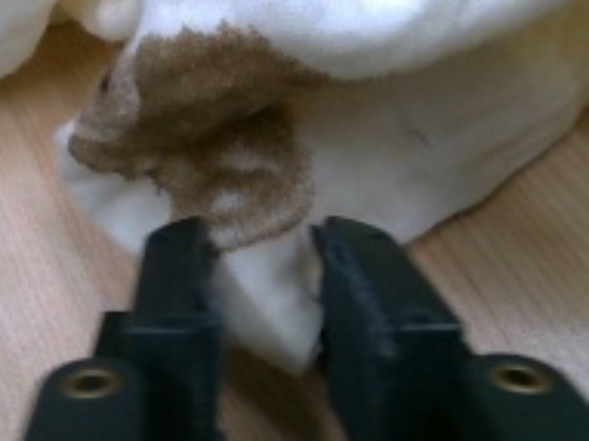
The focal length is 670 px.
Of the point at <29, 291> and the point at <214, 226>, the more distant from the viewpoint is the point at <29, 291>.
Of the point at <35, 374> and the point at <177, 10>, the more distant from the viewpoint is the point at <35, 374>.
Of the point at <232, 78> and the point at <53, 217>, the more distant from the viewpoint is the point at <53, 217>.
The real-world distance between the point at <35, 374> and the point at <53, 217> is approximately 3.1 cm.
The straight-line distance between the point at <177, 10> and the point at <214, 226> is 2.9 cm.
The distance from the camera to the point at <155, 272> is 7.9 cm.
